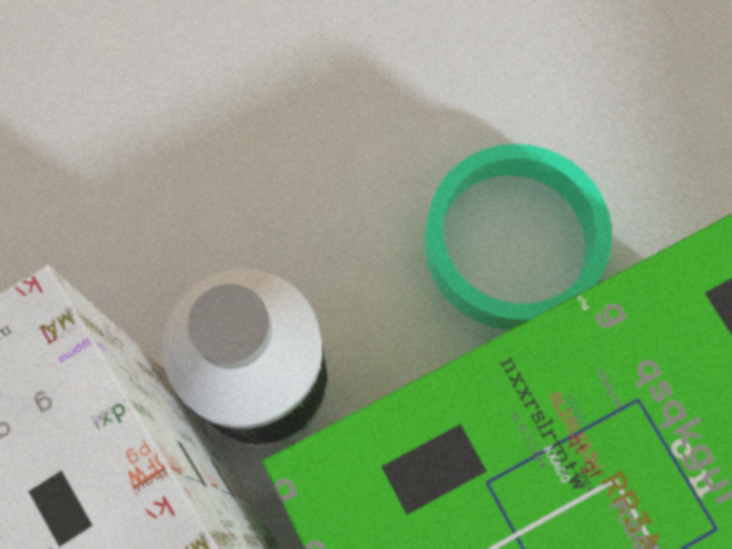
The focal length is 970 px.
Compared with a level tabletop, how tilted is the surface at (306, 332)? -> about 54 degrees
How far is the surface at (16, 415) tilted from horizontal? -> about 0 degrees
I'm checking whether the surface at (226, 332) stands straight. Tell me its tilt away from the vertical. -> about 90 degrees
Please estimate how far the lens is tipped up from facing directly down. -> about 16 degrees
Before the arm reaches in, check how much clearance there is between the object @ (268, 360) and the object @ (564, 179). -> about 68 mm
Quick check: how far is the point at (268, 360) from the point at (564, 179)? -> about 202 mm
